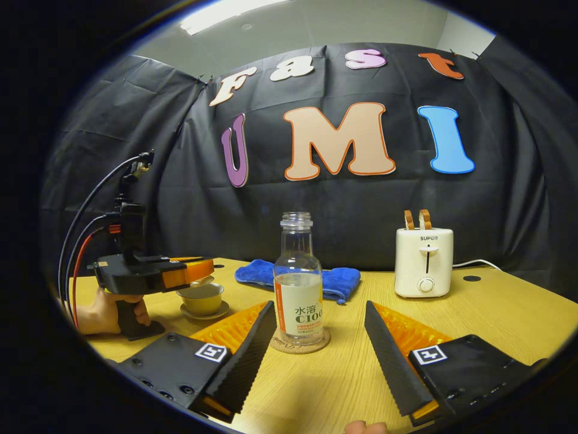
### How far is point (362, 103) from me, looking through this camera?
approximately 48.5 centimeters

### Is point (330, 322) out past 40 centimeters from the camera? Return a boolean.
false

### What distance separates point (248, 129) from the camera?
approximately 70.4 centimeters

### Distance of point (372, 149) from the lens?
approximately 50.1 centimeters

